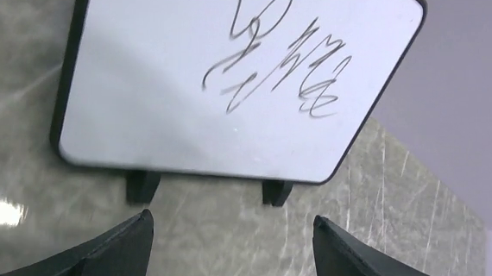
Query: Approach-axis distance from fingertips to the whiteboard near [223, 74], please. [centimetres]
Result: 14
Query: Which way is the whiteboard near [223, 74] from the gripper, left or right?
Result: left
